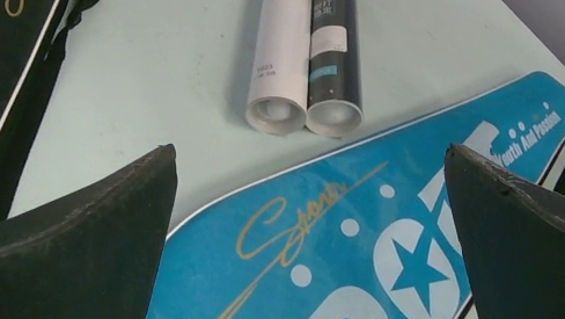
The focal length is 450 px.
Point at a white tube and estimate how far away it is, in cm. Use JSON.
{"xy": [279, 87], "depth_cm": 46.9}
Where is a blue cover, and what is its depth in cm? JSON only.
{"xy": [322, 270], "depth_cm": 40.3}
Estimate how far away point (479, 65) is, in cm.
71.5
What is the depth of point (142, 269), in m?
0.116
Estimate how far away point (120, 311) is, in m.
0.103
